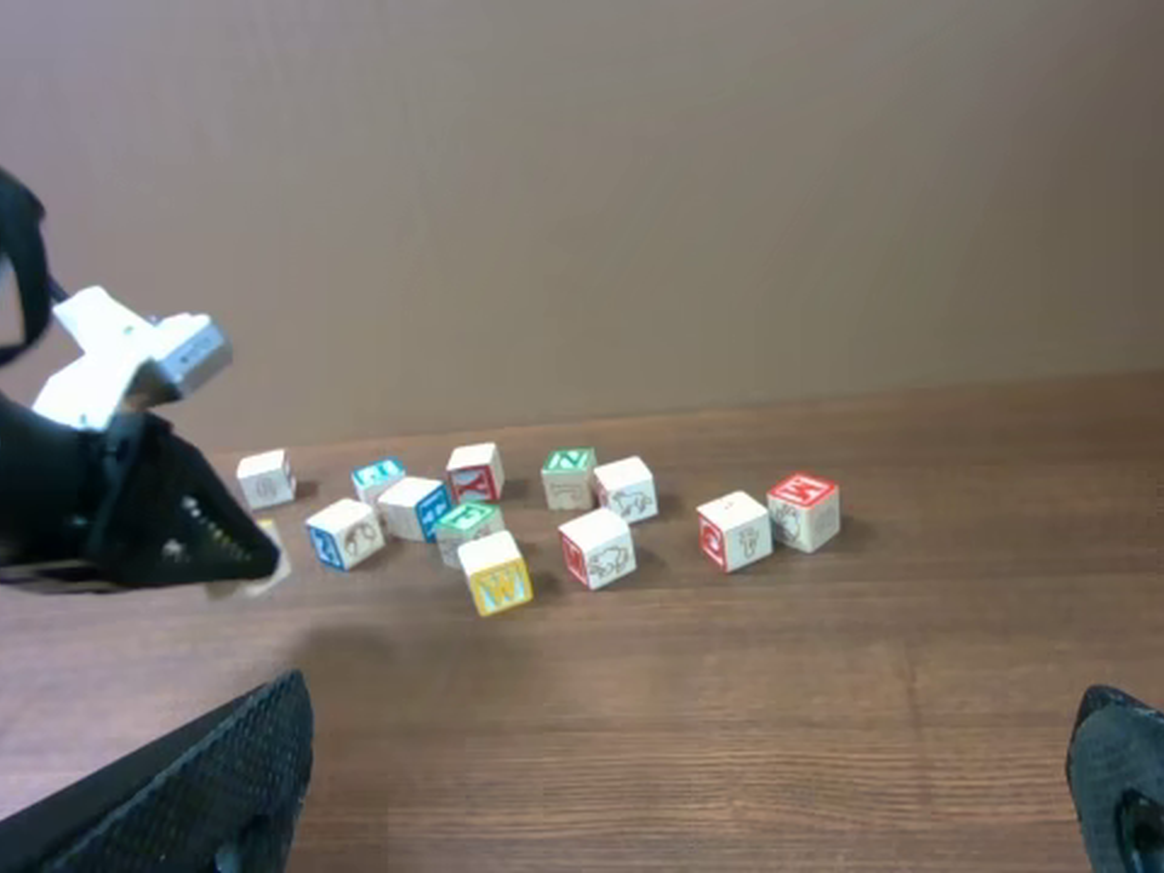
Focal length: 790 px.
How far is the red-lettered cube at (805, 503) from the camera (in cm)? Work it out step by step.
Physical span ≈ 4.5 cm
Opposite edges: (805, 474), (805, 551)
Apparent span = 551 − 474 = 77 px
Distance = focal length × physical span / apparent span = 790 × 4.5 / 77 = 46.2 cm
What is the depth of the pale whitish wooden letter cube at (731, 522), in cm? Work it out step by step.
Physical span ≈ 3.9 cm
Opposite edges: (721, 497), (748, 562)
Apparent span = √((748 − 721)² + (562 − 497)²) = 70 px
Distance = focal length × physical span / apparent span = 790 × 3.9 / 70 = 44.0 cm
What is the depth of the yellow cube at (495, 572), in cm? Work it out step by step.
Physical span ≈ 4.1 cm
Opposite edges: (483, 537), (508, 608)
Apparent span = √((508 − 483)² + (608 − 537)²) = 75 px
Distance = focal length × physical span / apparent span = 790 × 4.1 / 75 = 43.2 cm
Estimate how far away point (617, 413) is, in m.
0.647
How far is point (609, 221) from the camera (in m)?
0.579
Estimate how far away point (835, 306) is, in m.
0.598
